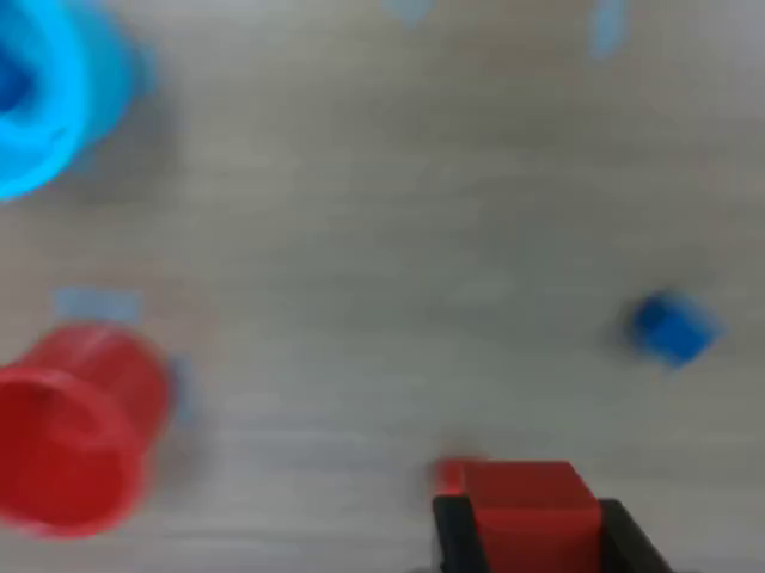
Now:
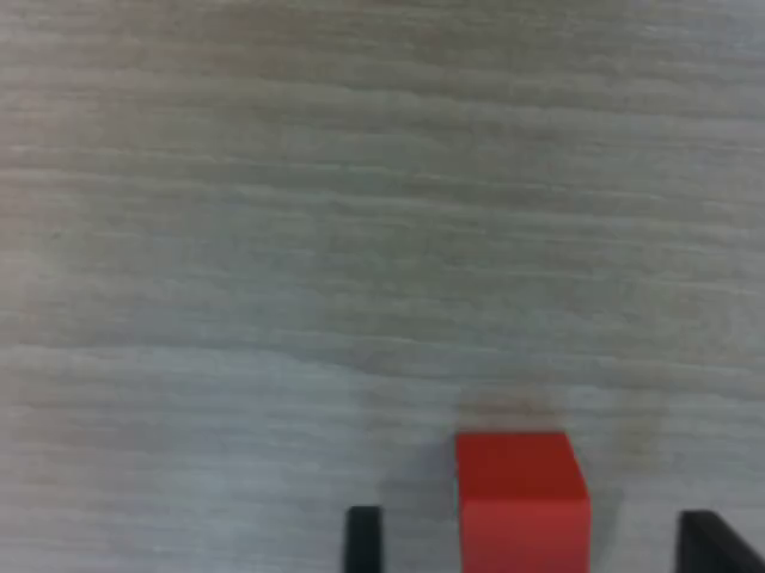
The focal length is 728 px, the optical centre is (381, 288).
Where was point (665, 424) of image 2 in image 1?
[516, 457]
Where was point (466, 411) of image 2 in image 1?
[438, 454]
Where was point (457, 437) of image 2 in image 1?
[434, 465]
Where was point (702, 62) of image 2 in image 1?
[516, 331]
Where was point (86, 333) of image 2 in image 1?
[285, 427]
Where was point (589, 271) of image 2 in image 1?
[482, 401]
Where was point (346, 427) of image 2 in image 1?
[389, 462]
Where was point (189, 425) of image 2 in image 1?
[324, 462]
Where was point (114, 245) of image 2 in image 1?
[298, 394]
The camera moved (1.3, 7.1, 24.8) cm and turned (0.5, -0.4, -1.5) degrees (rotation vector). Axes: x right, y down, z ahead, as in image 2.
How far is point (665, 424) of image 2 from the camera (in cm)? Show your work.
Match in image 1: (516, 457)
Lens distortion: small
Without the rotation = (516, 457) rotated by (-0.5, 0.4, 1.5) degrees = (517, 467)
Parallax in x = 517 - 665 = -148 px
Pixels from centre = 517 - 381 = 136 px
Depth = (focal length · move right - pixels from centre · move ahead) / parallax = (728 · 1.3 - 136 · 24.8) / (-148) = (946.4 - 3372.8) / (-148) = -2426.4 / (-148) = 16.4 cm
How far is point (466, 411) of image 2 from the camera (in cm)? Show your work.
Match in image 1: (438, 454)
Lens distortion: small
Without the rotation = (438, 454) rotated by (-0.5, 0.4, 1.5) degrees = (439, 462)
Parallax in y = 462 - 411 = 51 px
Pixels from centre = 462 - 288 = 174 px
Depth = (focal length · move down - pixels from centre · move ahead) / parallax = (728 · 7.1 - 174 · 24.8) / 51 = (5168.8 - 4315.2) / 51 = 853.6 / 51 = 16.7 cm
